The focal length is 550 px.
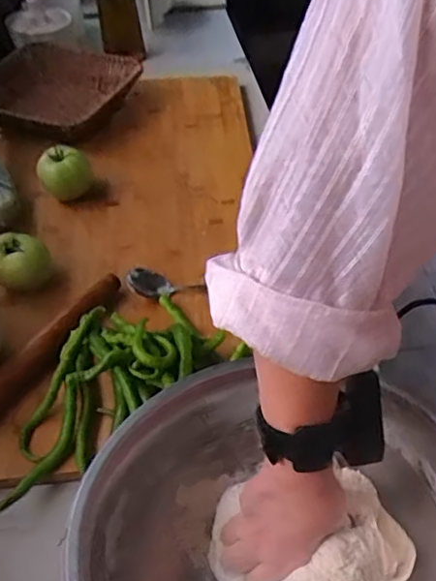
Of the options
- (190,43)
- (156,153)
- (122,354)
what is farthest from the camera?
(190,43)

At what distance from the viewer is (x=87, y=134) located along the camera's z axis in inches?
37.58

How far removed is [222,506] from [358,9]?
0.390 m

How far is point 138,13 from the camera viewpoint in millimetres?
1240

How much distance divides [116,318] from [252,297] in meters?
0.325

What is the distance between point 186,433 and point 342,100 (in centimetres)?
32.5

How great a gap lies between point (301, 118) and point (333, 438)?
0.219m

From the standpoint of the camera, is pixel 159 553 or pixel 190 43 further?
pixel 190 43

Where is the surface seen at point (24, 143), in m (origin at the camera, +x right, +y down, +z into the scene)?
(-0.280, -0.193, 0.950)

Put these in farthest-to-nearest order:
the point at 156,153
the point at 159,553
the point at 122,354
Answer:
the point at 156,153, the point at 122,354, the point at 159,553

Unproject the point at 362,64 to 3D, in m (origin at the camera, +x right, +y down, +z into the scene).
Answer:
(0.054, -0.077, 0.227)

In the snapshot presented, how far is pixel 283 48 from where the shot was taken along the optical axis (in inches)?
79.72

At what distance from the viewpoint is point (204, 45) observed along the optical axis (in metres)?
1.264

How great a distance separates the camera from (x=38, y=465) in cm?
51.2

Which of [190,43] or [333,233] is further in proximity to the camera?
[190,43]

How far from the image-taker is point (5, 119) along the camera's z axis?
0.951m

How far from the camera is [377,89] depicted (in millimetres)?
225

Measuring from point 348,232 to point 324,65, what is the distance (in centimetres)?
6.6

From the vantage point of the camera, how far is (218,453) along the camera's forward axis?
50.7 centimetres

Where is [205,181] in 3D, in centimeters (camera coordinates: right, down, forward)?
(-1.2, -14.0, 88.4)

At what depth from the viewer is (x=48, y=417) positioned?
569mm

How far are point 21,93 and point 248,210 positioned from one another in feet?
2.902

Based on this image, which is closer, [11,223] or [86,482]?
[86,482]
